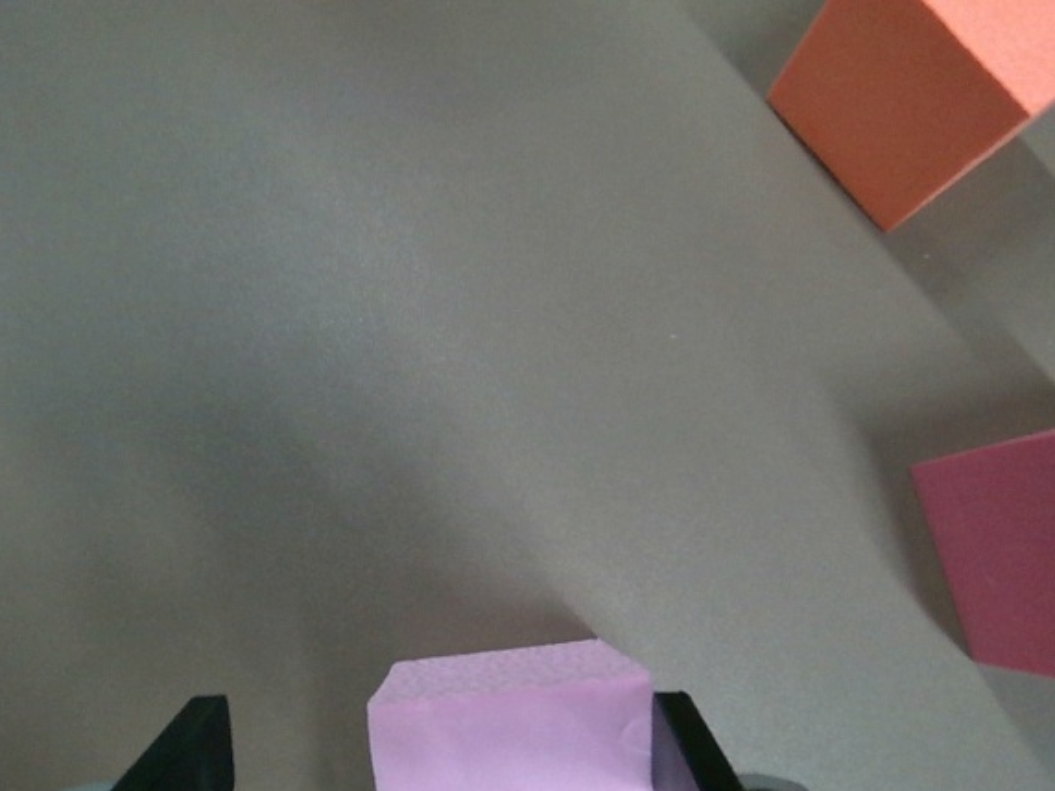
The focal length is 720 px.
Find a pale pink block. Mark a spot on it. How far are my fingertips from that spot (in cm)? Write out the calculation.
Where the fingertips would meet: pixel (442, 705), depth ≈ 16.4 cm
Pale pink block: pixel (511, 755), depth ≈ 14.2 cm
Forward = object depth − fingertip depth = 14.2 − 16.4 = -2.2 cm
Right of the fingertips ≈ 1.5 cm
Down from the fingertips ≈ 0.2 cm
Total distance = √(forward² + right² + down²) = √((-2.2)² + 1.5² + 0.2²) = 2.7 cm
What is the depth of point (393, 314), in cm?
22.0
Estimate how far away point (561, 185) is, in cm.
22.7
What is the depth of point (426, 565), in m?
0.207
